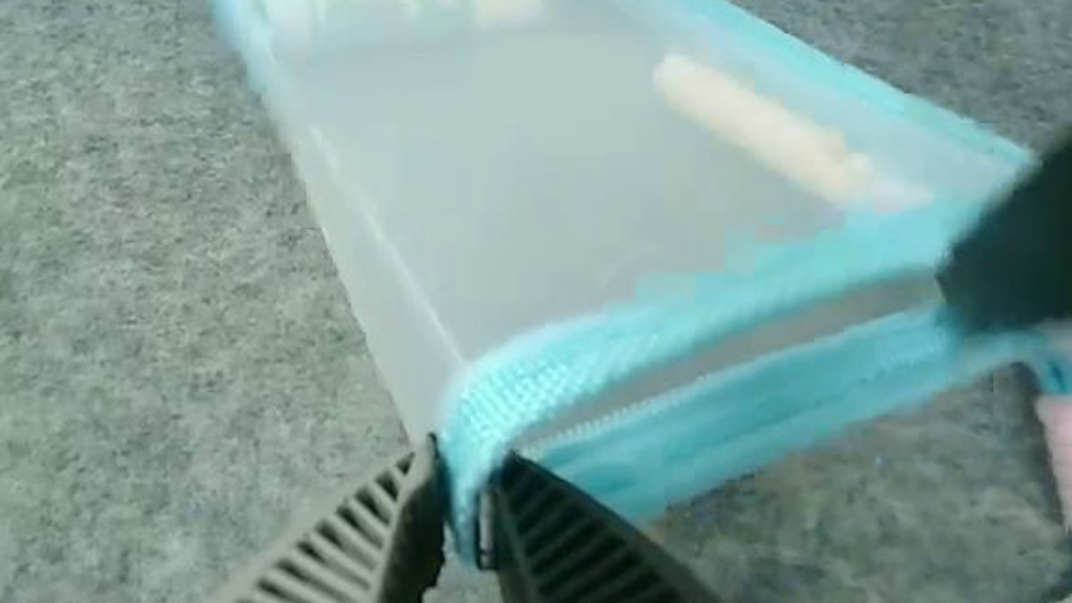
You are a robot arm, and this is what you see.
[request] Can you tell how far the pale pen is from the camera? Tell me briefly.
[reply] Approximately 22.1 cm.
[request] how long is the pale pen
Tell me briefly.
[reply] About 6.5 cm, I think.
